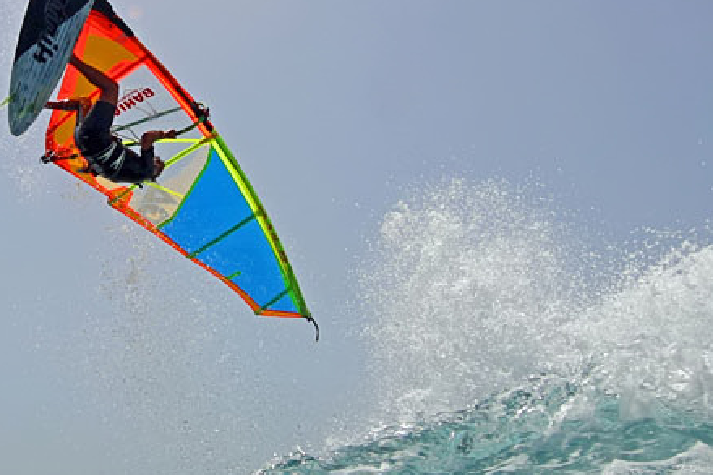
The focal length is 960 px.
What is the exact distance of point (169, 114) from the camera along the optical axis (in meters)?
8.58

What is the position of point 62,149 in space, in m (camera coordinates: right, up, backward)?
(-2.66, 0.80, -8.59)

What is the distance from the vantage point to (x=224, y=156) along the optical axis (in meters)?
8.85

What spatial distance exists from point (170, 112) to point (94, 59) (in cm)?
81

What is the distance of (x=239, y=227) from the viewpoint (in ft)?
31.1

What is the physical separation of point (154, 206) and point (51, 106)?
8.54 ft

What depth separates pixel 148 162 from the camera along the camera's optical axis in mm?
7114

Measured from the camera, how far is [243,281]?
9909 mm

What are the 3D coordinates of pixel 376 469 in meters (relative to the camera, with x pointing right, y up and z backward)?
(0.13, -1.57, -6.74)

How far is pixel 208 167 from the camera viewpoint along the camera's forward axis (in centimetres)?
899

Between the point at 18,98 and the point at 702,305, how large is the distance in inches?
229

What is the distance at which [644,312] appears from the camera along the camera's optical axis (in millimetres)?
8506

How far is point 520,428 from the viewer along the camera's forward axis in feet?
23.6

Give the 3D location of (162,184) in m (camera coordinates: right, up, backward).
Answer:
(-1.89, 0.53, -9.30)

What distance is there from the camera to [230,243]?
9685 millimetres

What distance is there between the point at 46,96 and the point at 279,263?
349 cm

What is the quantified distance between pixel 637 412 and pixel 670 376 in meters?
0.49

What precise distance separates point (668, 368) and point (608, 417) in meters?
0.71
